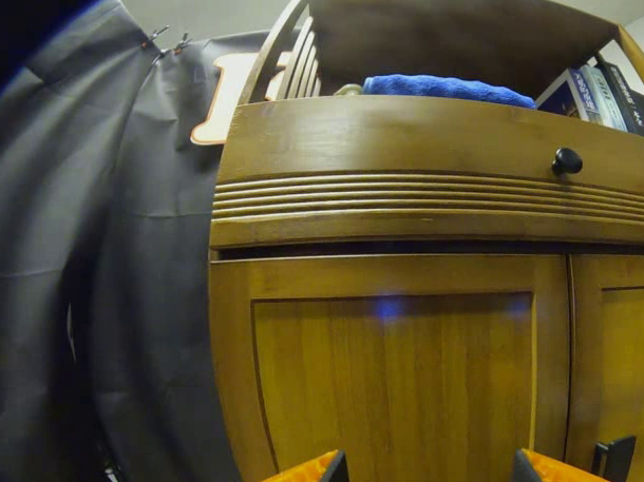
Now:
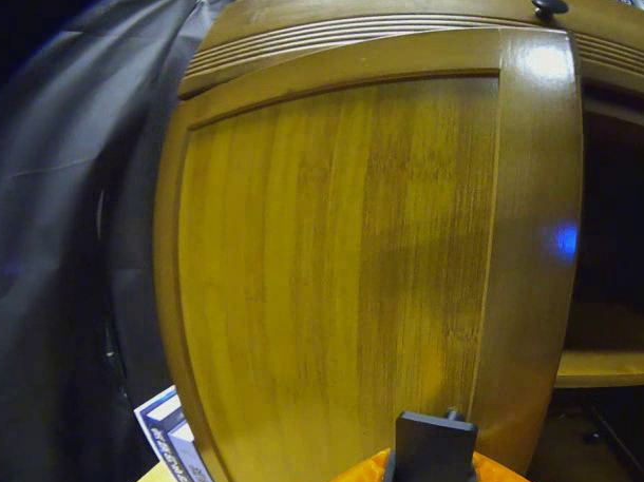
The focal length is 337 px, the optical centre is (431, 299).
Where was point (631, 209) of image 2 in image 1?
hidden
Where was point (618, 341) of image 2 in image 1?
hidden
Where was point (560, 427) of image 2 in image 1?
hidden
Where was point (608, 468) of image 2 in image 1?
out of view
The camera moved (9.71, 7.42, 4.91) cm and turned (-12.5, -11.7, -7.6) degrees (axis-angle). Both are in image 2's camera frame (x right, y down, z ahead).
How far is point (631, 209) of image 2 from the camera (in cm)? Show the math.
Same point in image 1: hidden, so can't triangulate
Depth by eye: about 44.4 cm
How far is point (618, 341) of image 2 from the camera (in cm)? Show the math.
Same point in image 1: hidden, so can't triangulate
Depth by eye: about 29.8 cm
